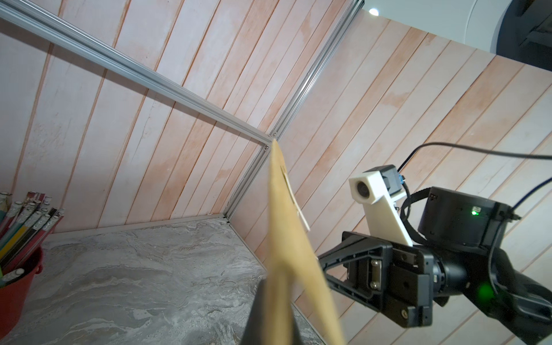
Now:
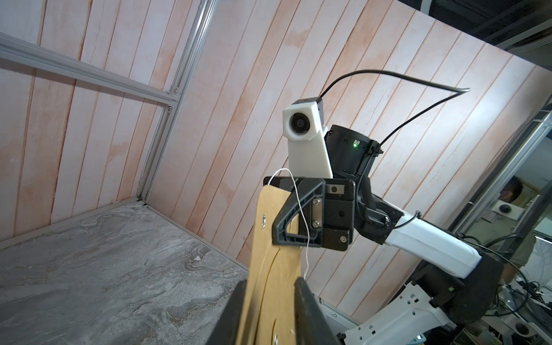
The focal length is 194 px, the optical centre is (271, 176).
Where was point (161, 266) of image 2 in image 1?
[233, 281]
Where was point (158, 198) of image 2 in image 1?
[238, 219]
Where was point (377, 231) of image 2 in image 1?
moved
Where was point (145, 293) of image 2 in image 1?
[218, 301]
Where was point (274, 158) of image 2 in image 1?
[352, 209]
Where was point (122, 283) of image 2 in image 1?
[204, 285]
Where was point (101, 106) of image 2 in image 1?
[224, 140]
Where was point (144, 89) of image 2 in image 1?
[254, 131]
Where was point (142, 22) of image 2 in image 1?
[266, 85]
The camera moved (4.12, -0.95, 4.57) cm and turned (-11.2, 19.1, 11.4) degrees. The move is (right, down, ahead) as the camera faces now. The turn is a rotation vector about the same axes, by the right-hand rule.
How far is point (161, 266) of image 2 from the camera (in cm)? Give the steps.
Same point in image 1: (233, 281)
Lens distortion: small, but non-square pixels can throw off triangulation
Depth ≈ 53.5 cm
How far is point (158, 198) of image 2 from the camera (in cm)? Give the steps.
Same point in image 1: (238, 219)
Lens distortion: small
With the camera's turn undone = (238, 219) rotated by (11.2, -19.1, -11.4) degrees = (174, 196)
Parallax in x = 174 - 158 = 16 px
Pixels from centre = 174 - 271 = -97 px
Depth = (focal length · move right - pixels from centre · move ahead) / parallax = (194 · 4.12 - (-97) · 4.57) / 16 = (799.28 - (-443.29)) / 16 = 1242.57 / 16 = 77.7 cm
